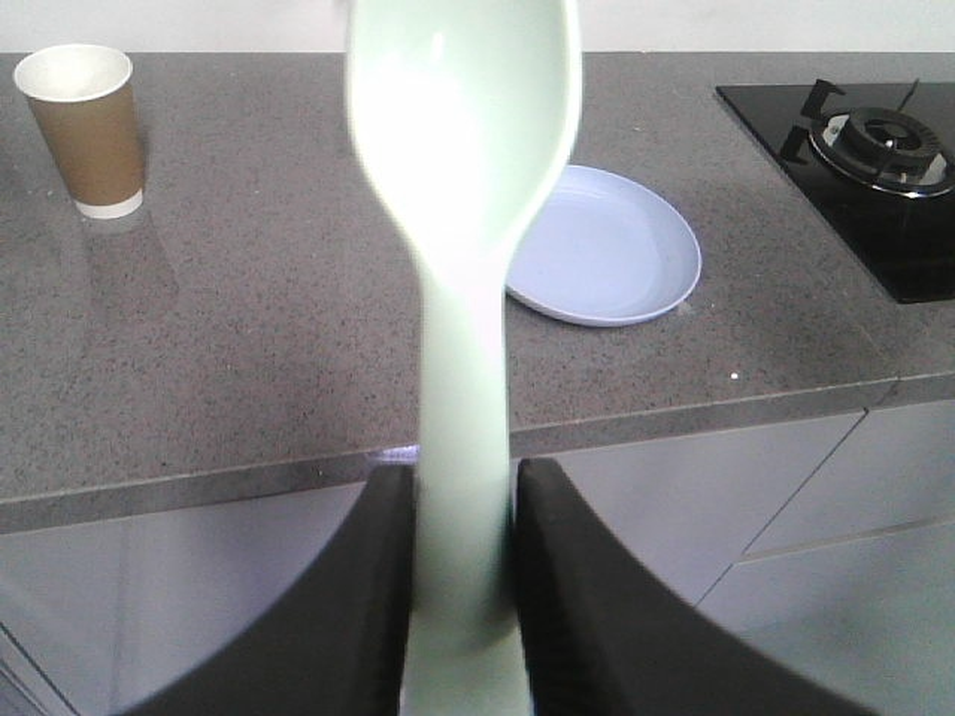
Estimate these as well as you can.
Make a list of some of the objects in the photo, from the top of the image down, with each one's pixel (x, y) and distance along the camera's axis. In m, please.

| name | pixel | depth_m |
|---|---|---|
| brown paper cup | [81, 100] | 0.573 |
| black gas stove | [876, 161] | 0.845 |
| white plate | [605, 249] | 0.715 |

